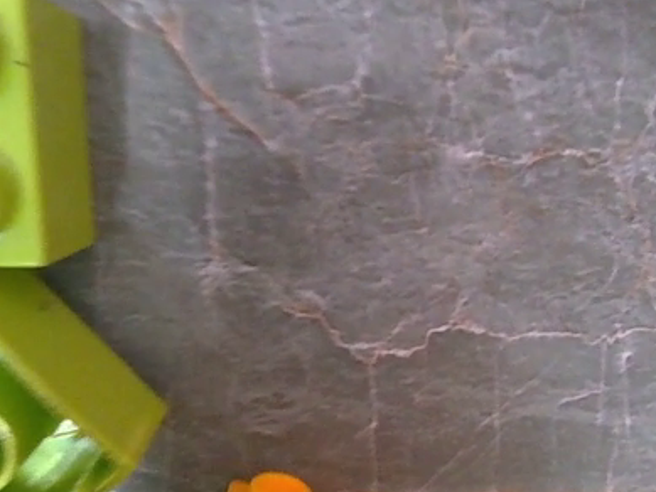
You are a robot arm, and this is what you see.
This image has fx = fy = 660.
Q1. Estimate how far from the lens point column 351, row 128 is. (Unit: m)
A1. The depth is 0.095 m.

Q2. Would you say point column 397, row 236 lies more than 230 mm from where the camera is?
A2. No.

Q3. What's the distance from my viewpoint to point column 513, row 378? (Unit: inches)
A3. 4.0 in from the camera.

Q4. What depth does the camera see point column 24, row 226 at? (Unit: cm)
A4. I'd estimate 7.7 cm.

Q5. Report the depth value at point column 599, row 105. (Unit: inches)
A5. Looks like 3.7 in.

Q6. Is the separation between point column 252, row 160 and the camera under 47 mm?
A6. No.

